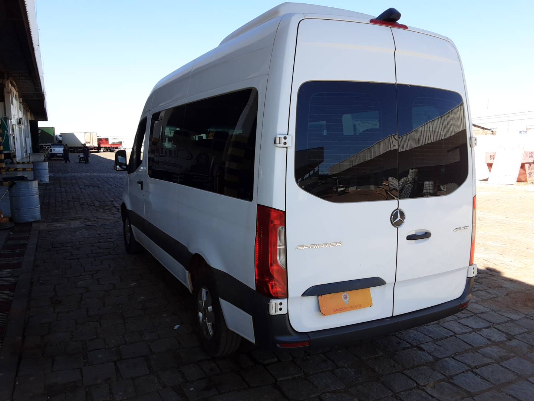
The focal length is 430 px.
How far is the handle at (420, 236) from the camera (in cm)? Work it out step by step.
Endpoints: (406, 237), (431, 234)
Real size ≈ 17.2 cm
Size in the image = √((431 − 406)² + (237 − 234)²) = 25 px
Depth = focal length × real size ÷ size in the image = 430 × 17.2 ÷ 25 = 295.8 cm
